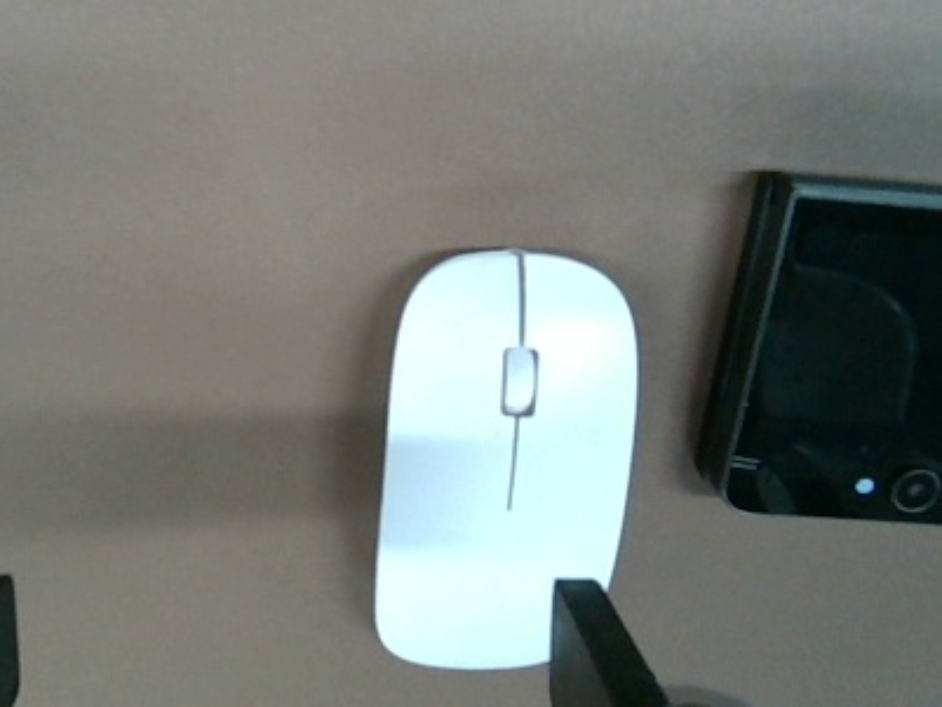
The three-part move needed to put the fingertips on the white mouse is 4.7 cm to the right, 1.9 cm up and 4.3 cm forward.
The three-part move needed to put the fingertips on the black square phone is 13.8 cm to the right, 4.4 cm up and 4.9 cm forward.
